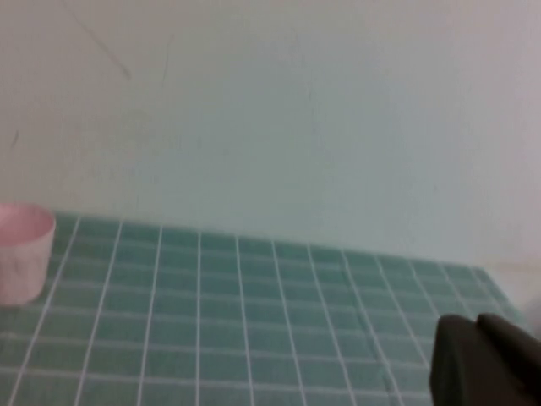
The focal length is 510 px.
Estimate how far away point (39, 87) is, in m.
0.52
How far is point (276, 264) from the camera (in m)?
0.61
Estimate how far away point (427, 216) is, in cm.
64.9
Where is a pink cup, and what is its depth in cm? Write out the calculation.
Pixel: (27, 224)
Endpoints: (27, 204), (27, 302)
Size in the image = 302 − 204 = 98 px
Real size ≈ 9.2 cm
Depth = focal length × real size ÷ size in the image = 510 × 9.2 ÷ 98 = 47.9 cm
